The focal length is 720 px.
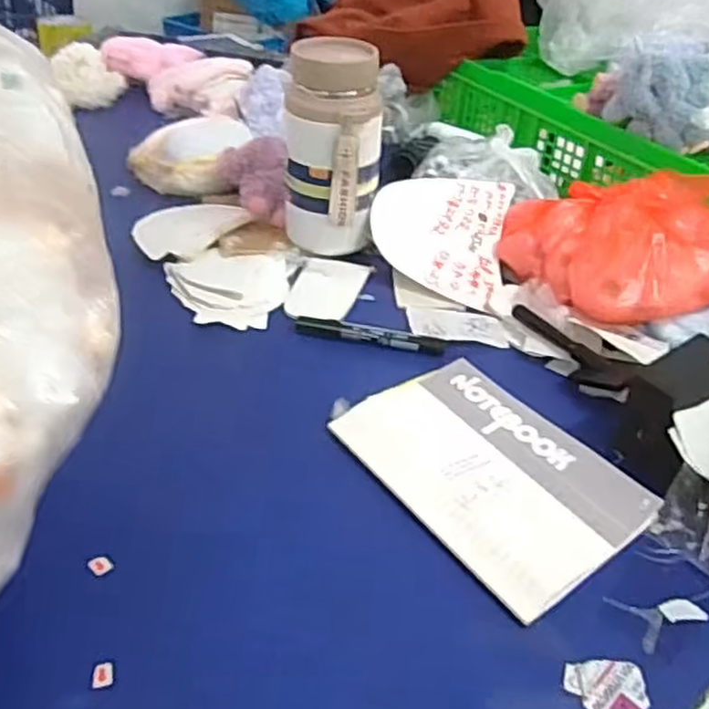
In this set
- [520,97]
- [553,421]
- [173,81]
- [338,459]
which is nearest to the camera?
[338,459]

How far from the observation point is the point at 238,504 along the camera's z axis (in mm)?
494

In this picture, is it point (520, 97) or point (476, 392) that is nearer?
point (476, 392)

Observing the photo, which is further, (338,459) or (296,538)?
(338,459)

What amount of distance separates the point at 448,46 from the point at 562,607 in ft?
2.680

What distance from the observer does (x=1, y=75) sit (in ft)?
1.617

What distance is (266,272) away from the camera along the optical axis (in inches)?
27.98

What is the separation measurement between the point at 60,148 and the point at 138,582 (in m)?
0.282

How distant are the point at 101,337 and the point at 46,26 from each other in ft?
3.263

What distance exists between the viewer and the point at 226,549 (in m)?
0.469

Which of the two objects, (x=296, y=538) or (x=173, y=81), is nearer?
(x=296, y=538)

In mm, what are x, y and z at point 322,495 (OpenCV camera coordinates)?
(-21, 94, 502)

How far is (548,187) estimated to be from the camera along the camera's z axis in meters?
0.808

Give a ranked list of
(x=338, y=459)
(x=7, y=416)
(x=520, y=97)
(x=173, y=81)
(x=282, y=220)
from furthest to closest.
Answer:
1. (x=173, y=81)
2. (x=520, y=97)
3. (x=282, y=220)
4. (x=338, y=459)
5. (x=7, y=416)

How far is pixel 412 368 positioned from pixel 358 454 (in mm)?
115

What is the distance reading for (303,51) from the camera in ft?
2.131

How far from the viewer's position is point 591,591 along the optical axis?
0.454 metres

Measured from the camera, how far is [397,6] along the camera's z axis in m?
1.070

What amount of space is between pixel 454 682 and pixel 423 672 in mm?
18

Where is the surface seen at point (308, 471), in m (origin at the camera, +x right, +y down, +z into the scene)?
(-0.031, 0.081, 0.516)

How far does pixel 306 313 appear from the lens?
674mm

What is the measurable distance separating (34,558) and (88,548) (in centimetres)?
3.0

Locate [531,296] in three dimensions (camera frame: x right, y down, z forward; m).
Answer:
(0.165, -0.055, 0.662)
